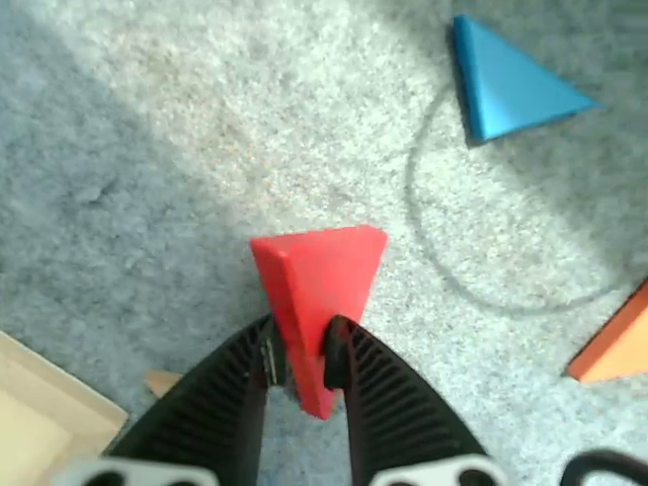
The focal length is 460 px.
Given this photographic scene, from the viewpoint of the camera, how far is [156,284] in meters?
0.143

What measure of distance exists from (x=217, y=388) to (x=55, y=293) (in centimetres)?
7.9

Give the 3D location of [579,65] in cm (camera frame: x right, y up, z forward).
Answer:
(7.2, 5.3, 13.6)

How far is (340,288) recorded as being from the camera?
125 millimetres

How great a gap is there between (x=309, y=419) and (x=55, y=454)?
0.280 ft

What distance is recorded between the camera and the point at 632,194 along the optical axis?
0.487 ft

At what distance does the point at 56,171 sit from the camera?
13.1 cm

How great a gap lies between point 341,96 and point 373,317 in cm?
7.1

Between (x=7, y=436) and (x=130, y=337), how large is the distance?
5.4cm

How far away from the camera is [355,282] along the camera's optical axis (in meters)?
0.133

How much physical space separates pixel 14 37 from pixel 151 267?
0.072 meters

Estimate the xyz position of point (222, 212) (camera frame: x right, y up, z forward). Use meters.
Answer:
(-0.035, 0.010, 0.138)

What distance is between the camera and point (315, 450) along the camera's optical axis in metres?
0.164

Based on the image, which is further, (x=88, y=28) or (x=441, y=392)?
(x=441, y=392)

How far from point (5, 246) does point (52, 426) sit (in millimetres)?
61

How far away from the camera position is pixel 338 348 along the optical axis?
113 mm

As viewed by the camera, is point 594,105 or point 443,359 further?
point 443,359

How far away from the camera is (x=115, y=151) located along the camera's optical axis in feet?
0.430

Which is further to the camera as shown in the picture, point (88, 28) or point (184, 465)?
point (88, 28)

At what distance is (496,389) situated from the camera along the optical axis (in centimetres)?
16.4

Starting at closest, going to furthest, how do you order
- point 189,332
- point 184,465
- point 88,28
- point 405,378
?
point 184,465
point 405,378
point 88,28
point 189,332

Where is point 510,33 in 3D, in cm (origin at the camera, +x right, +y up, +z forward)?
(5.0, 6.0, 13.2)

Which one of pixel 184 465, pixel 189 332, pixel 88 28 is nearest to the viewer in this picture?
pixel 184 465
